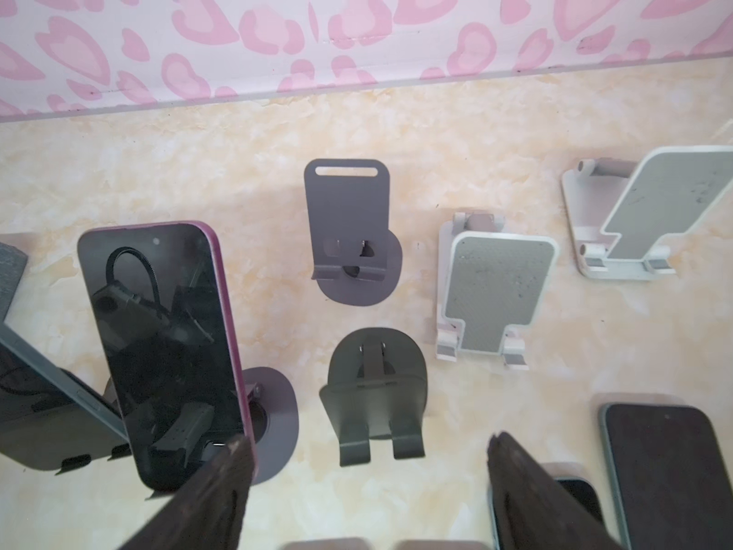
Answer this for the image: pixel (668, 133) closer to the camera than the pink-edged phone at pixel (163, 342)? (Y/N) N
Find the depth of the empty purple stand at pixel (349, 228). Roughly 22.7 centimeters from the viewpoint.
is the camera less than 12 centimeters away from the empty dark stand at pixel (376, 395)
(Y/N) N
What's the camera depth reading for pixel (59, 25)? It's roughly 36.5 centimeters from the lens.
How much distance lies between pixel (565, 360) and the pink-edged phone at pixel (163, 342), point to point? About 28.2 centimeters.
